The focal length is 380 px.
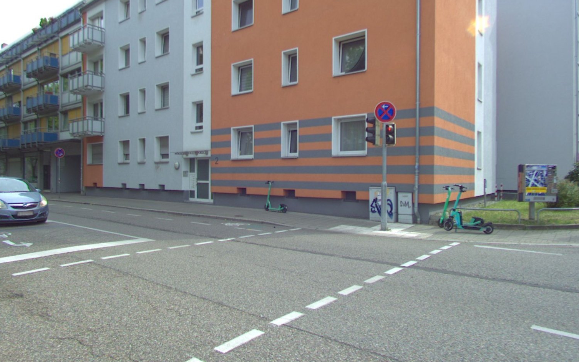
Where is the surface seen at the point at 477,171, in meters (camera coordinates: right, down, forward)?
(7.59, -0.40, 16.36)

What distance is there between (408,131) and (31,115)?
98.1 ft

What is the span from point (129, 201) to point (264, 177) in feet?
32.0

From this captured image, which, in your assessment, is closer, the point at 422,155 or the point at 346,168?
the point at 422,155

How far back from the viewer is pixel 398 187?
1230 centimetres

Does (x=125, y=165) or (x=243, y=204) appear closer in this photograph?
(x=243, y=204)

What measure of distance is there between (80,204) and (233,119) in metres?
10.6

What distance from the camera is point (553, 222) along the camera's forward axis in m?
11.4

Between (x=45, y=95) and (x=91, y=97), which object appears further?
(x=45, y=95)

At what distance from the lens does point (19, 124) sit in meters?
32.1

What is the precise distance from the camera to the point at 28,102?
93.9 ft

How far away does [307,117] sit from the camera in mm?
14223

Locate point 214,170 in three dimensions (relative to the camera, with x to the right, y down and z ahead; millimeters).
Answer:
(-3392, -475, 17123)

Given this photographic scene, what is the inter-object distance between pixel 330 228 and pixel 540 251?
5.03m

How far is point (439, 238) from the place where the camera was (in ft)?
32.6

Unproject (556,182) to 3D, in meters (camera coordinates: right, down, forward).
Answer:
(7.32, 0.03, 11.30)

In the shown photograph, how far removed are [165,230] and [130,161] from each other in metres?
12.3

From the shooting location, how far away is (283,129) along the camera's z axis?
15.0m

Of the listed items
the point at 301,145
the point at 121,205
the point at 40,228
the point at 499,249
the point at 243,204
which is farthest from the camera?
the point at 121,205

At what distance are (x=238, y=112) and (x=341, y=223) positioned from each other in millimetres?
6872

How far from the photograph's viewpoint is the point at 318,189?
1395cm

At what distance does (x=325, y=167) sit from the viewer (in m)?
13.8

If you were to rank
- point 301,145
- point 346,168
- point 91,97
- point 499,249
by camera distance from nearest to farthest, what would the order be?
point 499,249, point 346,168, point 301,145, point 91,97
